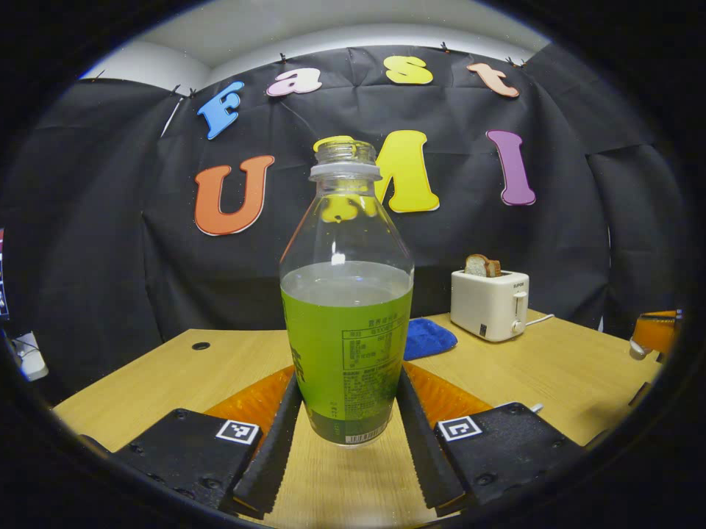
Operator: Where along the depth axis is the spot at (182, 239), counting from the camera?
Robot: 606 mm.
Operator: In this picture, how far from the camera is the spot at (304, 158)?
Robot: 624 mm.
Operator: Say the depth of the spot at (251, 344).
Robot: 500 mm.
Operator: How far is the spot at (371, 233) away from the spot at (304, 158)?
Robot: 652 mm.
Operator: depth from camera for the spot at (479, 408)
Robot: 75 mm.
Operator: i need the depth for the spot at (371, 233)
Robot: 92 mm.
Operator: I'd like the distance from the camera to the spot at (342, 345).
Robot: 88 mm.
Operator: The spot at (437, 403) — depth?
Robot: 86 mm.
